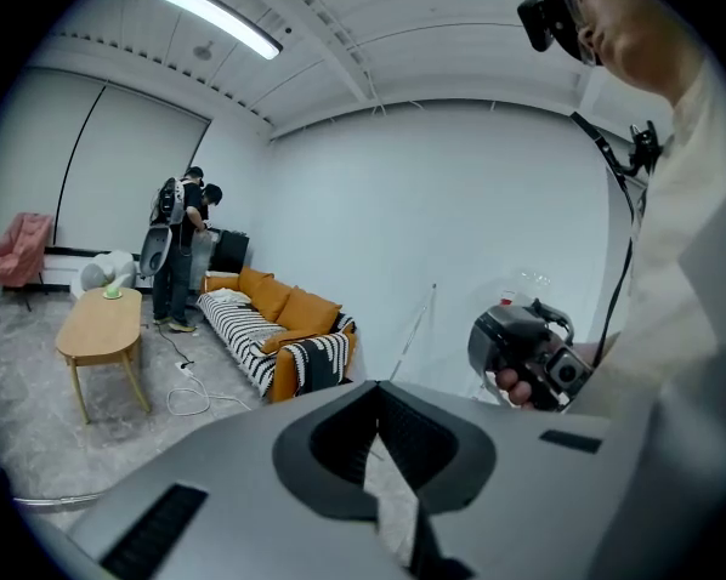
Check whether the distance from the camera to point (495,232) exceeds 1.5 metres. (Y/N)
N
i need the depth for point (313,149)
(in m) Just the number.
1.91
i need the depth for point (285,322)
(in m) Just the number.
1.44
